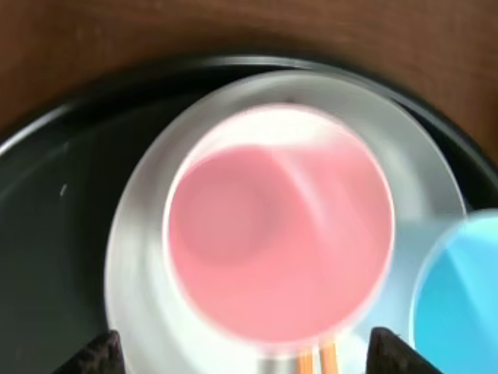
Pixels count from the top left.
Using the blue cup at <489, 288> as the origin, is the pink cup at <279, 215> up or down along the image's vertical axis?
up
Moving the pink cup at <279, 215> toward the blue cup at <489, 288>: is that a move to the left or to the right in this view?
right
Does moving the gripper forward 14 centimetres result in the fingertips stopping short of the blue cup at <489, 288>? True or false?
false
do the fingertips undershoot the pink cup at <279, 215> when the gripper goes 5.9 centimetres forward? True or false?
true
